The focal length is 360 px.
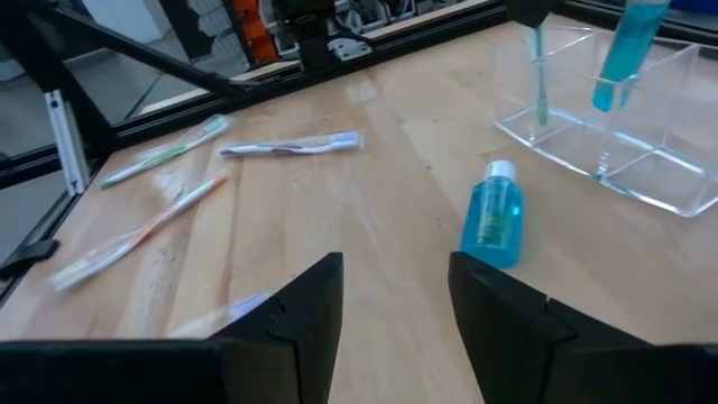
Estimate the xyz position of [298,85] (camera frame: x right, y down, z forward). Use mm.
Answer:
(-96, -184, 565)

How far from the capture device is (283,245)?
0.303 meters

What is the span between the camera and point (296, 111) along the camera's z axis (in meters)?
0.508

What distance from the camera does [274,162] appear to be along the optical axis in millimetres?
415

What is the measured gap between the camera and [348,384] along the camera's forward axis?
0.666 feet

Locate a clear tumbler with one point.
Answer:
(606, 134)

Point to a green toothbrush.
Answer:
[537, 67]

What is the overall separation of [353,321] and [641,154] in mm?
255

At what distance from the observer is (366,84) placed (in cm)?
52.0

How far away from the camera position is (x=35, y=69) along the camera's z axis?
0.477 meters

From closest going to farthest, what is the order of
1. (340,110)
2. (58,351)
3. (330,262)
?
1. (58,351)
2. (330,262)
3. (340,110)

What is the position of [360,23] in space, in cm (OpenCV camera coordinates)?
(0.1, -100.3, 200.2)

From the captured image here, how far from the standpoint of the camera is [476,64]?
0.479 metres

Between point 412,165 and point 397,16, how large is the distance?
1952 millimetres

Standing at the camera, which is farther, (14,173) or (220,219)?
(14,173)

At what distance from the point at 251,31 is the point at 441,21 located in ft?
6.886

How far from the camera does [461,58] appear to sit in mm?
504

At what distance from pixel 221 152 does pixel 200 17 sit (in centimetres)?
235.0
